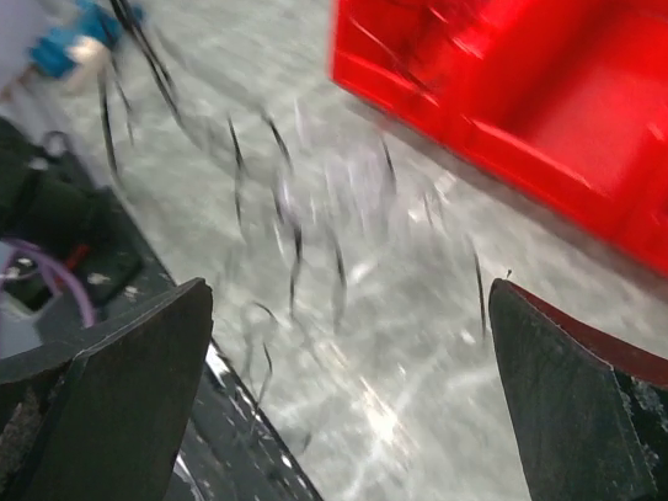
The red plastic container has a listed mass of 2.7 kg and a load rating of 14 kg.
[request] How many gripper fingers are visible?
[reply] Two
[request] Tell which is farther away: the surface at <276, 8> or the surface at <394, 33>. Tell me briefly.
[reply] The surface at <276, 8>, I'd say.
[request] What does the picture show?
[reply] A blurry wrist-camera view of two dark gripper fingers over a shiny grey surface, with thin dark strands, red plastic containers at the upper right and dark equipment at the left.
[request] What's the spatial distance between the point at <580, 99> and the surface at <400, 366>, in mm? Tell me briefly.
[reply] Close to 219 mm.
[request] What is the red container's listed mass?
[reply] 2.7 kg
